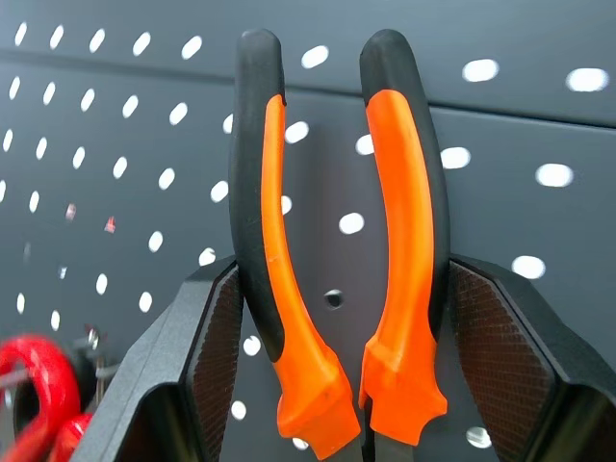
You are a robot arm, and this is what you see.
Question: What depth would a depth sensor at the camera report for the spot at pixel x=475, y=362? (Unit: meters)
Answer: Approx. 0.081 m.

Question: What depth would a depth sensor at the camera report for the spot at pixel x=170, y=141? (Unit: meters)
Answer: Approx. 0.137 m.

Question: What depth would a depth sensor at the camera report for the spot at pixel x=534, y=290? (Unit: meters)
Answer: Approx. 0.074 m.

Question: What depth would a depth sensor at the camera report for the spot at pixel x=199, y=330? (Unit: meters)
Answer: Approx. 0.068 m.

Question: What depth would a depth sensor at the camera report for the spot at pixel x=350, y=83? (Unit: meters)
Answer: Approx. 0.118 m.

